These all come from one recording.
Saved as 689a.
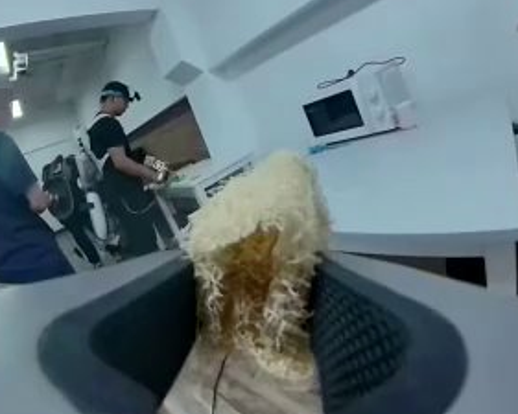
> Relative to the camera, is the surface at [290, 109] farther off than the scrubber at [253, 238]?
yep
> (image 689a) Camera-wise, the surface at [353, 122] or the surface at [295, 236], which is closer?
the surface at [295, 236]
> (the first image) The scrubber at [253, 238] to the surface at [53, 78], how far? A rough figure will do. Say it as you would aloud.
two hundred forty-two inches
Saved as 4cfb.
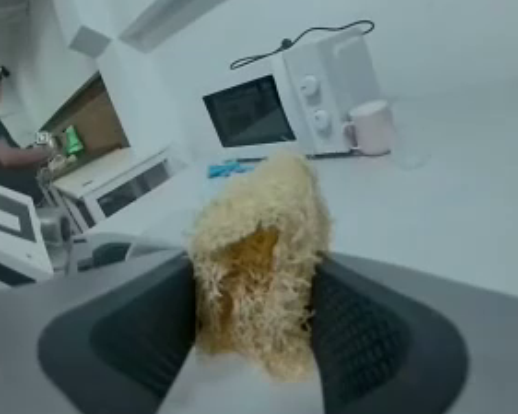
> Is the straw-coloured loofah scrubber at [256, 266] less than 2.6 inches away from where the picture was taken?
nope
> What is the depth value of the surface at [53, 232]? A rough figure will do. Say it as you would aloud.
six inches
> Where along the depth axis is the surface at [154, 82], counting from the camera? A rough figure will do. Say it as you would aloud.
sixty-two inches
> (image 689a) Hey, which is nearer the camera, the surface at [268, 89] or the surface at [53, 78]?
the surface at [268, 89]
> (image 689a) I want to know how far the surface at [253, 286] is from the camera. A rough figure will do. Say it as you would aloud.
four inches
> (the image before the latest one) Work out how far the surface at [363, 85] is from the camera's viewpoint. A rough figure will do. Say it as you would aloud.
thirty-eight inches
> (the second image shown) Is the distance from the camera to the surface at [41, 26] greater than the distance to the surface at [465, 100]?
yep
